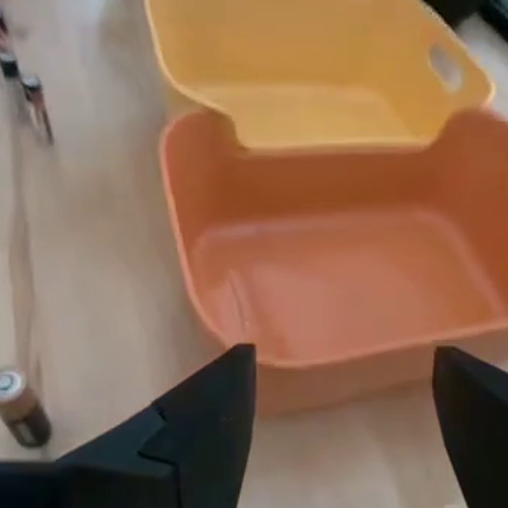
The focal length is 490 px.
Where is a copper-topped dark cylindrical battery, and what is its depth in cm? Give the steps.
Location: (6, 388)
Endpoints: (1, 419), (35, 396)
Apparent size = sqrt((35 - 1)^2 + (419 - 396)^2) = 41 px
True size: about 1.4 cm
Distance from the camera = focal length * true size / apparent size = 490 * 1.4 / 41 = 16.7 cm
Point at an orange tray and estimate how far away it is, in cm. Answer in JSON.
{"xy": [367, 257], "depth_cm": 29.4}
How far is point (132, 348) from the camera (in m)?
0.234
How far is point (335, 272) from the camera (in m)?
0.282
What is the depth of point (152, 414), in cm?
7.0
